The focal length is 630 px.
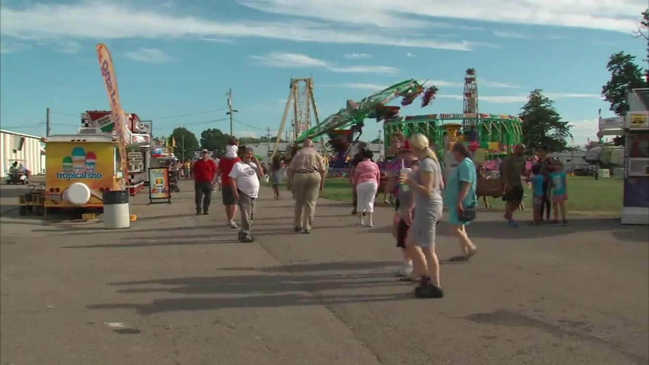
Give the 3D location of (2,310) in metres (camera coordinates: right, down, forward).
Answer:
(-3.33, 1.32, 6.55)

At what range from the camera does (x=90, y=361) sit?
16.4 ft

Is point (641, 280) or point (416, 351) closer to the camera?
point (416, 351)

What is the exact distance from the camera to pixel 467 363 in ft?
15.9

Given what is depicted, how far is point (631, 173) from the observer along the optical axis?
42.3 feet

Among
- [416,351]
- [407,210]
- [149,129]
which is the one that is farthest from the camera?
[149,129]

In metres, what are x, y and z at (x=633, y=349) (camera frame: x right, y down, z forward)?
(2.57, 1.39, 5.25)

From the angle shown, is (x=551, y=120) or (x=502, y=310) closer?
(x=502, y=310)

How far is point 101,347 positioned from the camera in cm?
531

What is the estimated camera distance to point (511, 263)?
343 inches

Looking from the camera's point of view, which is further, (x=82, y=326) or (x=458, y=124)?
(x=458, y=124)

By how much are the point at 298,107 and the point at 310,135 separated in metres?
21.9

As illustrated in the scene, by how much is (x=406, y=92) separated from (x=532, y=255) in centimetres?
2476

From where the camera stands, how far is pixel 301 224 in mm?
12250

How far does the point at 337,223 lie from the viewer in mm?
13445

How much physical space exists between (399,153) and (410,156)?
1.76 ft

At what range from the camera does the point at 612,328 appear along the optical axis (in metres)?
5.80

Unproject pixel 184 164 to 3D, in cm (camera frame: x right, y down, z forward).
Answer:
(-1029, -131, 4662)

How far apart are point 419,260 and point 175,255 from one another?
442 cm

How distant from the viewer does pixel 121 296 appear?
23.1 feet

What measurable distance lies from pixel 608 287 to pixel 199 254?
18.8 feet

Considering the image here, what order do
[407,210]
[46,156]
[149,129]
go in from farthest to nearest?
[149,129] → [46,156] → [407,210]

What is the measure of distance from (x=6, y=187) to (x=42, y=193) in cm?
2000
